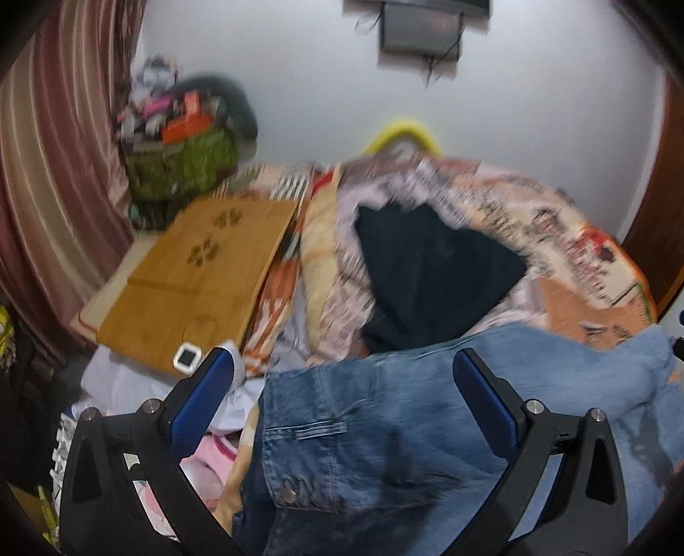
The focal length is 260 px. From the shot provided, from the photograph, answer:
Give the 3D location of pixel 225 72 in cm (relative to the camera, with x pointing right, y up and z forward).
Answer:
(-67.7, 116.8, 105.6)

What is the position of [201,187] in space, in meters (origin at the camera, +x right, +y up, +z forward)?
(-0.708, 0.446, 1.132)

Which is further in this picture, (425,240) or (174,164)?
(174,164)

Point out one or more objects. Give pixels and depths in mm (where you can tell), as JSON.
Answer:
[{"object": "metal button", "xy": [290, 495], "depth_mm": 165}, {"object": "dark garment", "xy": [432, 273], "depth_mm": 394}, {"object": "striped curtain", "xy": [51, 171]}, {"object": "jeans", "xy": [384, 427], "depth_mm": 186}, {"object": "wooden board", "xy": [201, 266], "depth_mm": 482}]

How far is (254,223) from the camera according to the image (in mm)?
595

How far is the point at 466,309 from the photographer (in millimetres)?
311

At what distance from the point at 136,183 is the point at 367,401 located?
1.641 meters

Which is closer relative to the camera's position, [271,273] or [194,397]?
[194,397]

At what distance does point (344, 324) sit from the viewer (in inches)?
14.43

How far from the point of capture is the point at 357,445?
18.2 centimetres

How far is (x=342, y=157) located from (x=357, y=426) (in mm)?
1469

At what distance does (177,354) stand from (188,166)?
1103 mm

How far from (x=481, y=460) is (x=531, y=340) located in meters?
0.155

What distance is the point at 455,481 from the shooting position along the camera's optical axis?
5.48 inches

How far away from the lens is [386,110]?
3.941 feet

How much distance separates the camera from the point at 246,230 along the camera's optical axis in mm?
575

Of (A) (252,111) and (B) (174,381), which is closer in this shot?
(B) (174,381)

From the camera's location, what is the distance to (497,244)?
13.58 inches
